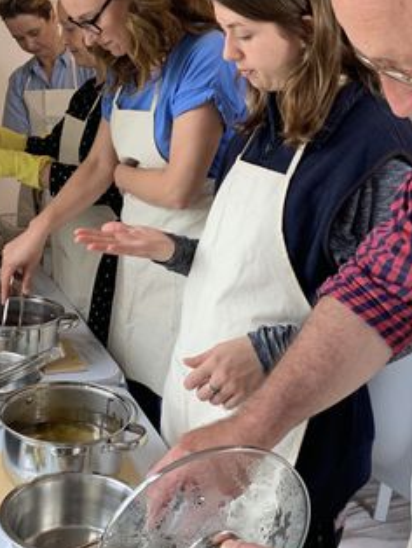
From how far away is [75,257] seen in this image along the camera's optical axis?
225 cm

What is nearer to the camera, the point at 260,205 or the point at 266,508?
the point at 266,508

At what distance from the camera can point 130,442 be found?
1087 millimetres

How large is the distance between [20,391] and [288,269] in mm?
449

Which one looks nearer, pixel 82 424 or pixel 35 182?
pixel 82 424

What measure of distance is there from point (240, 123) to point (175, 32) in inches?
11.3

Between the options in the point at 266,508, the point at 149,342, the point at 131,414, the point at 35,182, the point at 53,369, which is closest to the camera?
the point at 266,508

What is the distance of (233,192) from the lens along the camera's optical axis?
1447 mm

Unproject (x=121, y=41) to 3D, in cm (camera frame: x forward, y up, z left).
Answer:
(168, 48, 17)

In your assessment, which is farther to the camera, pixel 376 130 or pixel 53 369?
pixel 53 369

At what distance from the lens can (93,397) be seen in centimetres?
128

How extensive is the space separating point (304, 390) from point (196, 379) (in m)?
0.18

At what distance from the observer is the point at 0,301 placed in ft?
5.52

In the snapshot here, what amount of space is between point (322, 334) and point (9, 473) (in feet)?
1.48

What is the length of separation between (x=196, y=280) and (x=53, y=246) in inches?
37.1

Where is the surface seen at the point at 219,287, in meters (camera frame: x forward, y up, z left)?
(1.42, -0.02, -0.02)

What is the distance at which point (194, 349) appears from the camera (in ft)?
4.85

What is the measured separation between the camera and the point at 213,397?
1.20 m

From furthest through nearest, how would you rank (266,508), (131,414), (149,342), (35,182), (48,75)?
1. (48,75)
2. (35,182)
3. (149,342)
4. (131,414)
5. (266,508)

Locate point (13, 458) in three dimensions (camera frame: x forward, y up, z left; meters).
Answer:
(1.10, -0.23, 0.25)

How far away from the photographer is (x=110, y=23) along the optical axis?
1651 millimetres

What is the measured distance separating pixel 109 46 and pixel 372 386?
0.88m

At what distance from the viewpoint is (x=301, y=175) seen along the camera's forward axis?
4.32 ft
